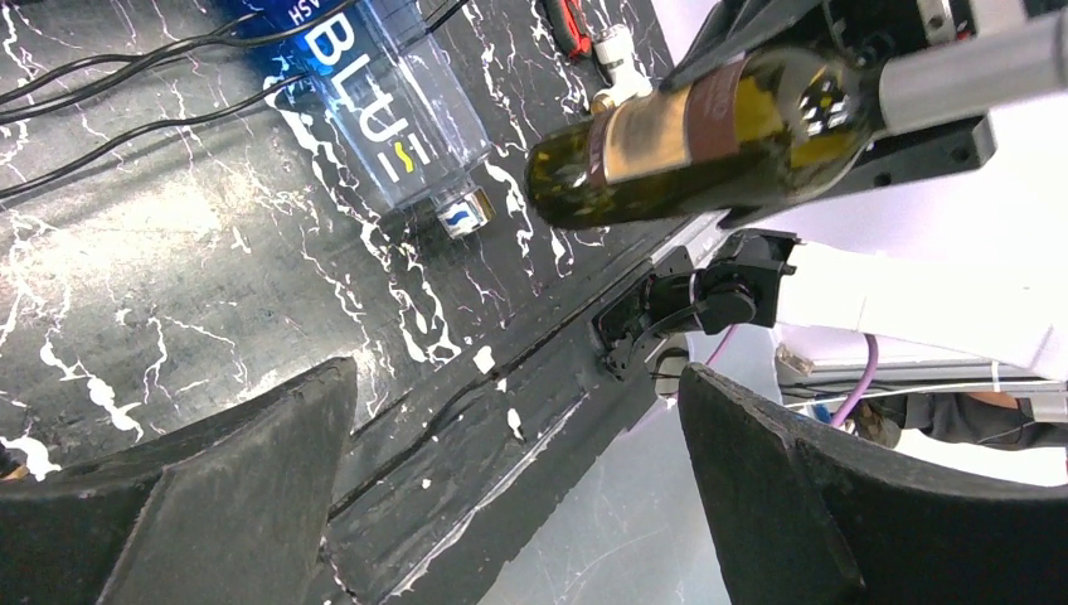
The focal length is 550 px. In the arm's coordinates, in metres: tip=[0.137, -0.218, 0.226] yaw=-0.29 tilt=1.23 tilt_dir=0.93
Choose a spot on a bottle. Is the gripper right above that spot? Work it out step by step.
Bottle: pixel (743, 144)
Where the gripper would land: (248, 396)
Gap right in the image ~ 0.134 m
Gap up in the image ~ 0.114 m
Image right, in the arm's axes = (cos(yaw), sin(yaw)) = (cos(-0.29), sin(-0.29)) = (0.958, -0.286)
Image up, in the arm's axes = (-sin(yaw), cos(yaw)) = (0.286, 0.958)
Move = gap right * image right + gap up * image up = 0.134 * (0.958, -0.286) + 0.114 * (0.286, 0.958) = (0.161, 0.071) m
Target = tip + move = (0.137, -0.218) + (0.161, 0.071) = (0.298, -0.147) m
Length of the move = sqrt(0.161**2 + 0.071**2) = 0.176 m
Lined up (within 0.02 m)? 0.176 >= 0.02, so no
